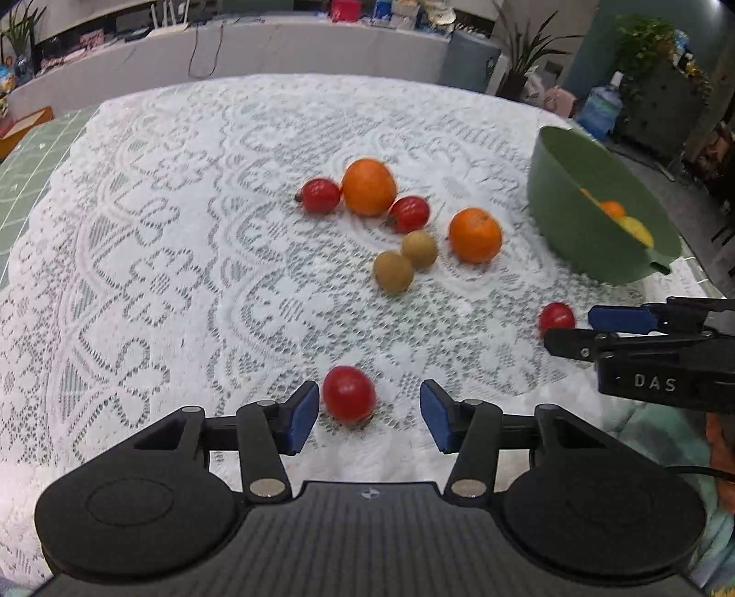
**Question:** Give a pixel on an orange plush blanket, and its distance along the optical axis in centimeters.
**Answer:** No orange plush blanket in this image

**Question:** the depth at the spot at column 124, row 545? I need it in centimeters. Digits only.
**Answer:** 3.6

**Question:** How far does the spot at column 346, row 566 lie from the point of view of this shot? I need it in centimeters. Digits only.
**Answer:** 4.2

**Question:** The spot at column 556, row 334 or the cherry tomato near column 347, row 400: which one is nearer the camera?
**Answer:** cherry tomato near column 347, row 400

